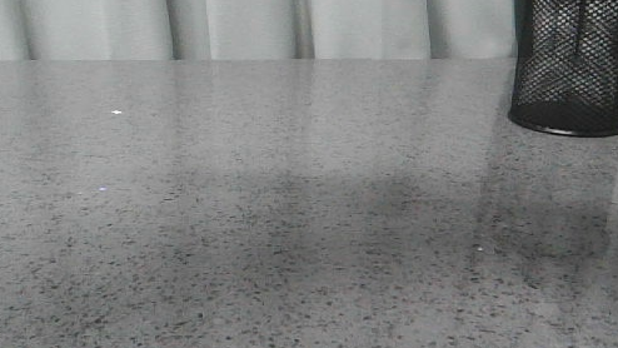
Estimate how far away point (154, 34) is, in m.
0.662
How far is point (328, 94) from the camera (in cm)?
69.6
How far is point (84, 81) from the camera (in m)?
0.721
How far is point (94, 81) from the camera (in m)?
0.720
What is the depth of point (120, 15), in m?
0.653
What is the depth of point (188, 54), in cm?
71.7
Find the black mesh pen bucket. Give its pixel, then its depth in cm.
(581, 80), 40.9 cm
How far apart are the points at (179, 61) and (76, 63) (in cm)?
11.7
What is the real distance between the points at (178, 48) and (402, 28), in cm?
25.6
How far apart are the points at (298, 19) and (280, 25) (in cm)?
5.4
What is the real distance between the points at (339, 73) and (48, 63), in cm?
33.7
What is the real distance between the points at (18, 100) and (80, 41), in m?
0.097
